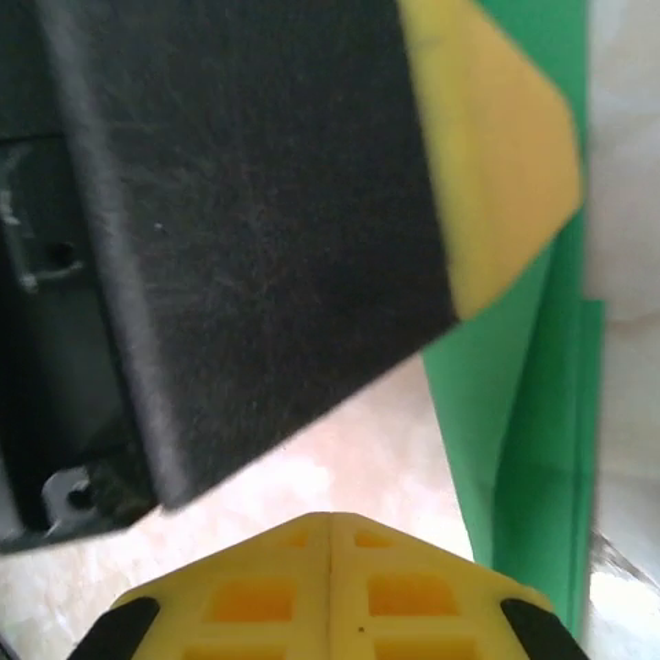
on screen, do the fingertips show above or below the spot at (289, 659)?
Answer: above
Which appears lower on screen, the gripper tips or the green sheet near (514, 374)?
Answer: the gripper tips
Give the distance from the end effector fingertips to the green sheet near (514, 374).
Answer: 2.1 inches
